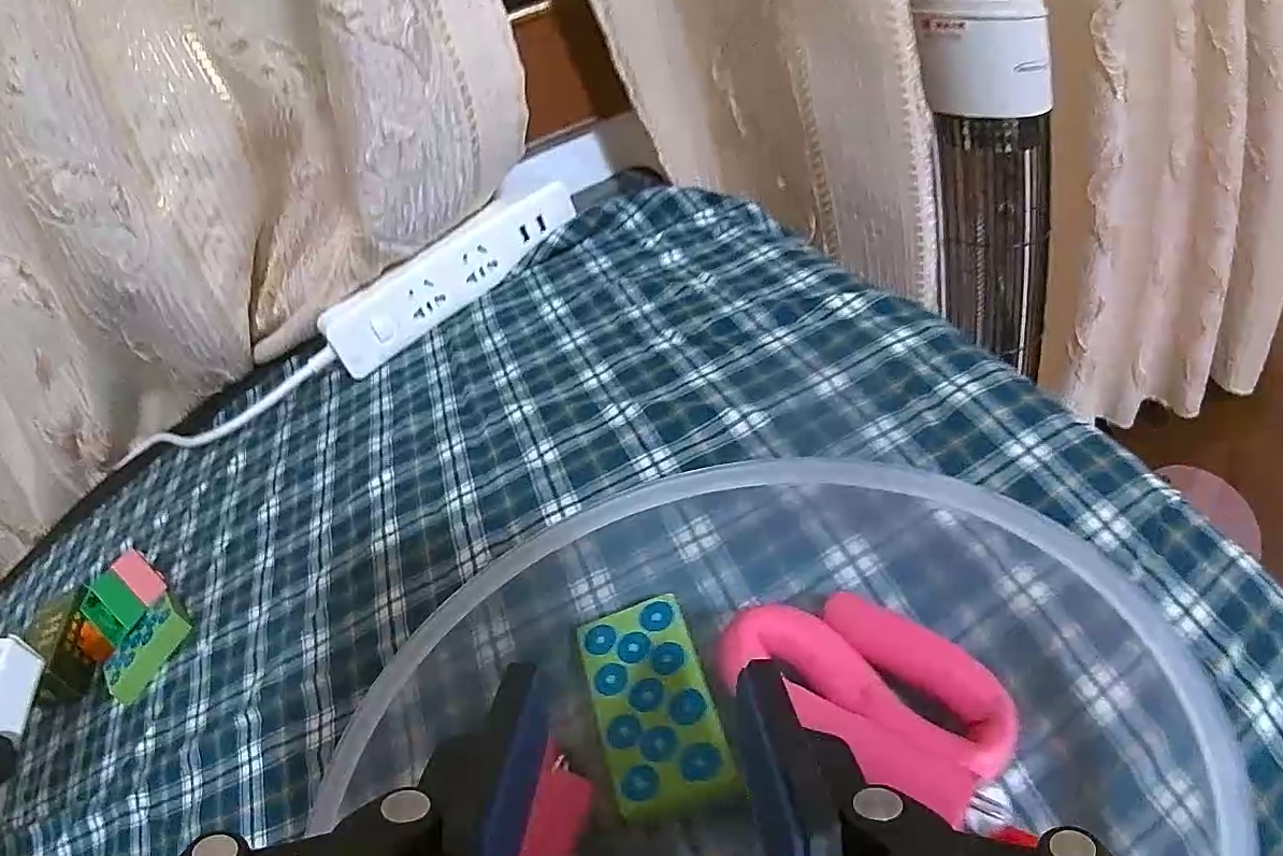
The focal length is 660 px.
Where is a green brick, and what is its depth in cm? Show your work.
Position in the image: (660, 707)
Opposite edges: (596, 730), (710, 691)
Size in the image = sqrt((710 - 596)**2 + (730 - 691)**2) = 120 px
Actual size ~ 3.1 cm
Depth = focal length * actual size / size in the image = 660 * 3.1 / 120 = 17.1 cm
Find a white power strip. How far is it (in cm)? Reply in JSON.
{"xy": [450, 282], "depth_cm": 39.5}
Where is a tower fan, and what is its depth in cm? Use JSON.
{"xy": [985, 180], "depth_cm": 42.9}
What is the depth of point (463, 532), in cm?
25.6
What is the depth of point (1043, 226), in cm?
47.0
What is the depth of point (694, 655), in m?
0.17
